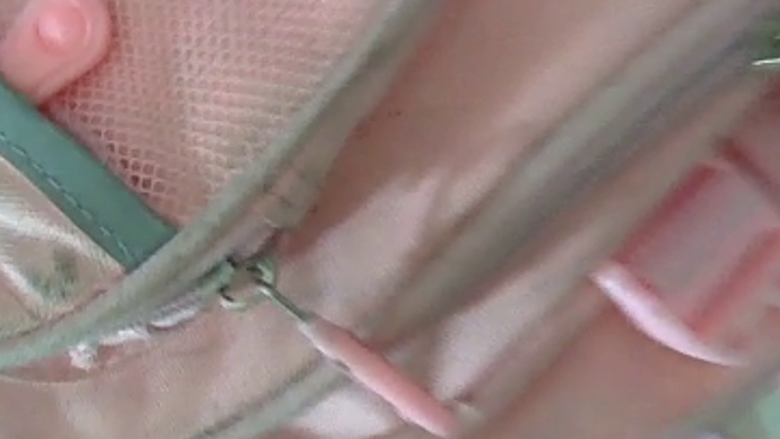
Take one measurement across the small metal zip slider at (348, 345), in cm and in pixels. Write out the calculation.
True size ≈ 4.7 cm
Edges: (236, 273), (457, 415)
Size in pixels = √((457 - 236)² + (415 - 273)²) = 263 px
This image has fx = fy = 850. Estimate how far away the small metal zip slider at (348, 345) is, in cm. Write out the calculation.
Distance = focal length · true size / size in pixels = 850 · 4.7 / 263 = 15.2 cm
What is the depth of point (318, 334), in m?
0.146
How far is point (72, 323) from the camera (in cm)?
13.5
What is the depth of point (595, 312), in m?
0.158
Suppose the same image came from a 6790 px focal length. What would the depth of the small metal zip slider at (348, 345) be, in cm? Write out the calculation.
Distance = focal length · true size / size in pixels = 6790 · 4.7 / 263 = 121.3 cm
